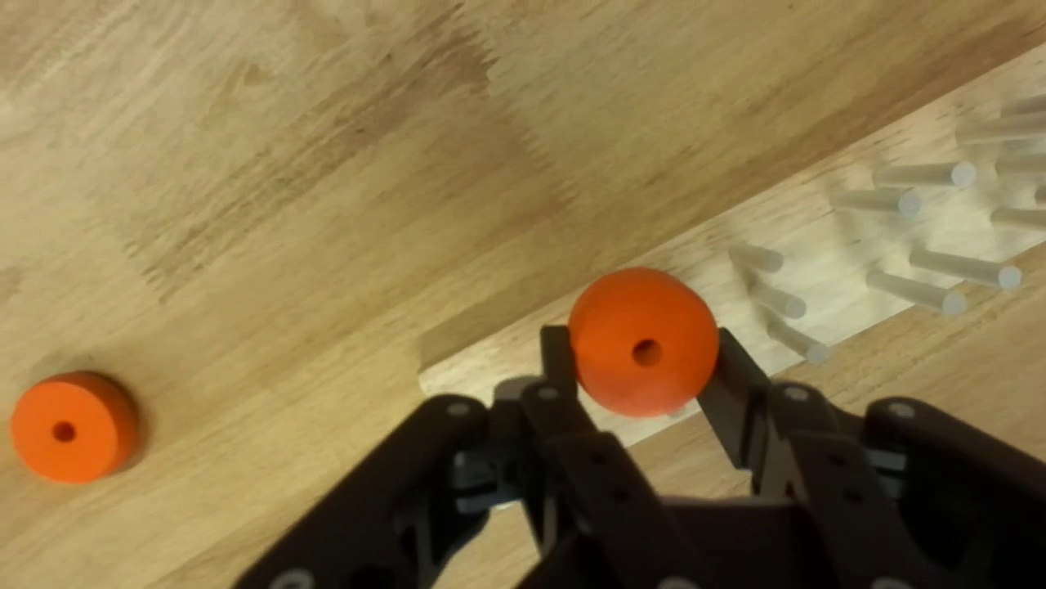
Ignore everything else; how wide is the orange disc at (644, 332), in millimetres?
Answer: 36 millimetres
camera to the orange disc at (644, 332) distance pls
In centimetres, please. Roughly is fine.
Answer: 15 centimetres
